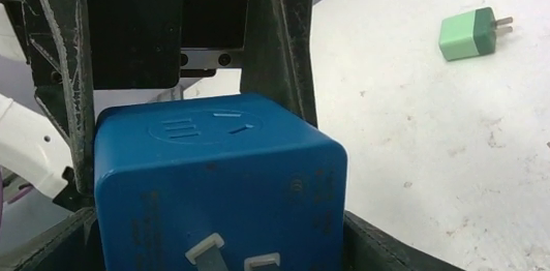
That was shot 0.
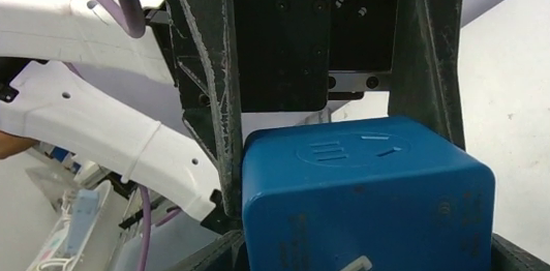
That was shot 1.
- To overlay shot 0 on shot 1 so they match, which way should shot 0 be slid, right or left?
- Right.
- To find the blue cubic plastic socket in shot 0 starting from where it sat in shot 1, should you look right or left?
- Left.
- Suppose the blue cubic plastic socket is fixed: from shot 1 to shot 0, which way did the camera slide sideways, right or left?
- Right.
